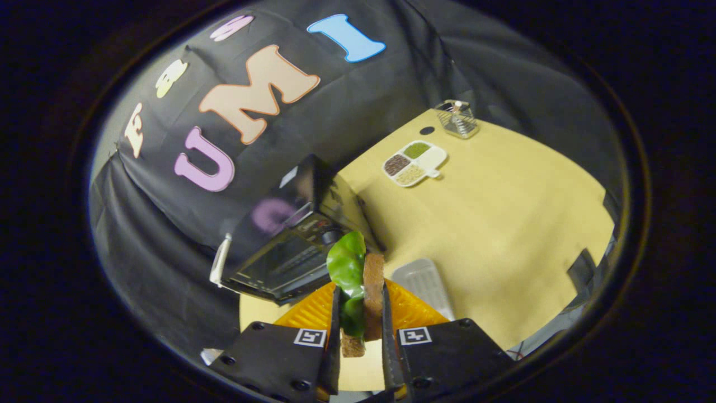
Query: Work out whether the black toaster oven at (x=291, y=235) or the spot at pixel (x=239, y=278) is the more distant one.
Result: the spot at pixel (x=239, y=278)
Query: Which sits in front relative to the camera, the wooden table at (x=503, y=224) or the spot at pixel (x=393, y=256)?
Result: the wooden table at (x=503, y=224)
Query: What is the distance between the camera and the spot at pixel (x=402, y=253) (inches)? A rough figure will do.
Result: about 13 inches
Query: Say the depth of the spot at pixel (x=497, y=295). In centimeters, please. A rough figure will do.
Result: about 19 centimeters
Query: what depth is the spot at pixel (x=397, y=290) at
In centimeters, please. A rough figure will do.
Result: about 11 centimeters
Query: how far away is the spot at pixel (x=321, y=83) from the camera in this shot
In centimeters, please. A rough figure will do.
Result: about 44 centimeters
